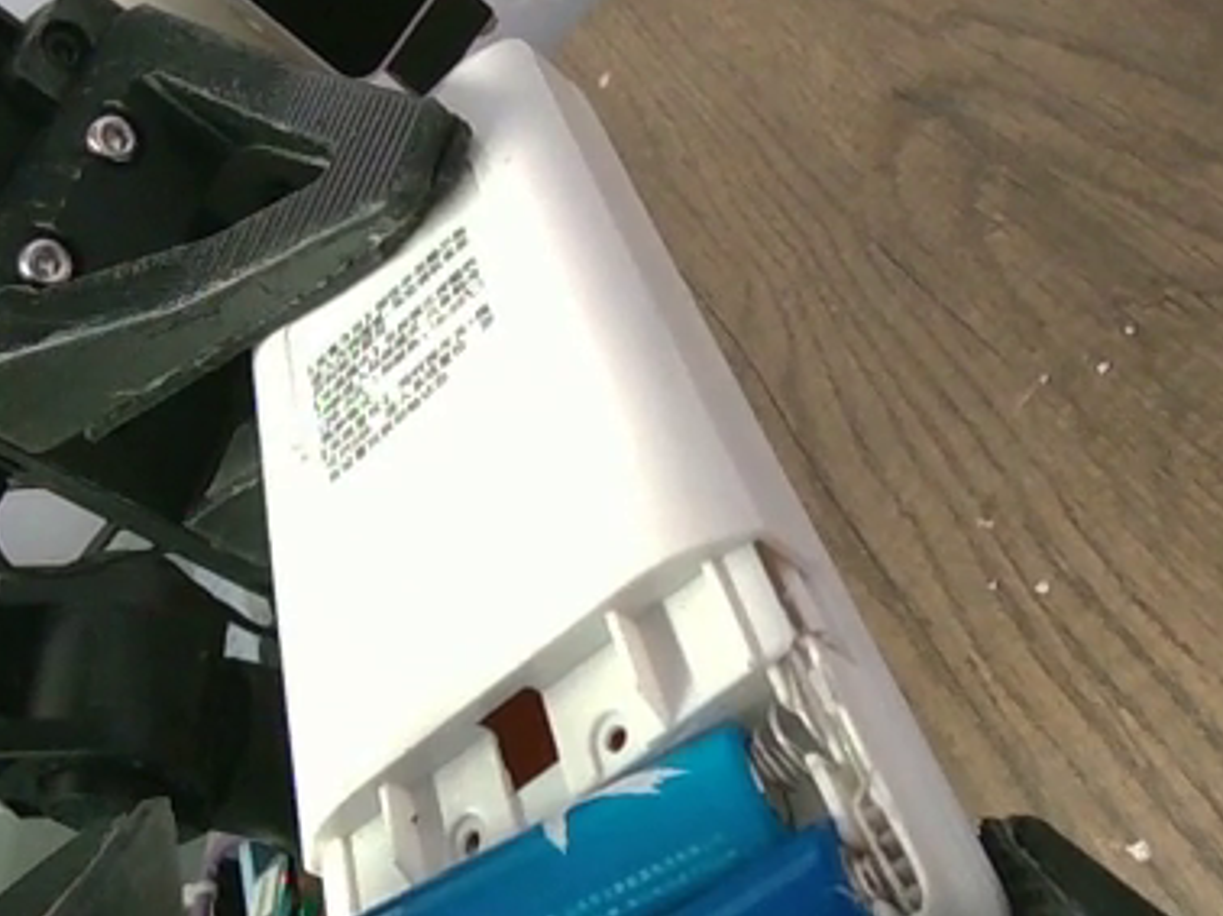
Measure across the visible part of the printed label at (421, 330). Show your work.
Physical size ≈ 2.6 cm
Endpoints: (317, 434), (480, 272)
Size in the image = √((480 − 317)² + (434 − 272)²) = 230 px
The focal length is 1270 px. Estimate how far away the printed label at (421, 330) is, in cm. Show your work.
Distance from the camera = focal length × physical size / size in the image = 1270 × 2.6 / 230 = 14.4 cm
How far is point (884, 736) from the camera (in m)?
0.089
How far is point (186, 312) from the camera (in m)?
0.153
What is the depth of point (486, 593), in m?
0.109
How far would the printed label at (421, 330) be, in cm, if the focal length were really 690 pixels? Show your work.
Distance from the camera = focal length × physical size / size in the image = 690 × 2.6 / 230 = 7.8 cm
